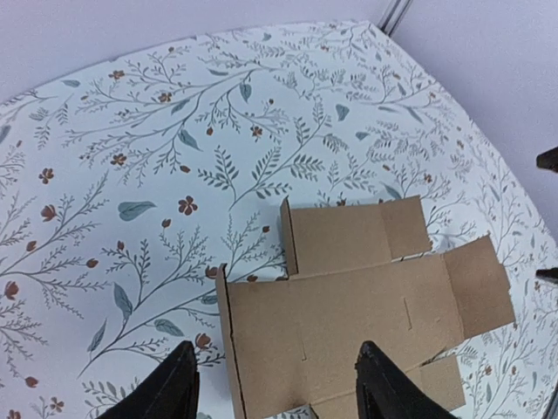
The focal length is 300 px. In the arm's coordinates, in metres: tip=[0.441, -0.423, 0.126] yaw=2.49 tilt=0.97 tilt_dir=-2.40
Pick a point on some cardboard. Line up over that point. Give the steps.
Cardboard: at (295, 333)
Spot straight below the gripper: (236, 357)
Offset right in the image ≈ 0.044 m
Offset up in the image ≈ 0.018 m
Image right, in the arm's axes = (cos(yaw), sin(yaw)) = (cos(2.49), sin(2.49)) = (-0.795, 0.606)
Image up, in the arm's axes = (-sin(yaw), cos(yaw)) = (-0.606, -0.795)
Move = offset right × image right + offset up × image up = 0.044 × (-0.795, 0.606) + 0.018 × (-0.606, -0.795) = (-0.046, 0.012) m
New position = tip + move = (0.441, -0.423) + (-0.046, 0.012) = (0.395, -0.411) m
Distance to move = √((-0.046)² + 0.012²) = 0.048 m
Lined up to begin with (within 0.02 m)? 0.048 ≥ 0.02, so no
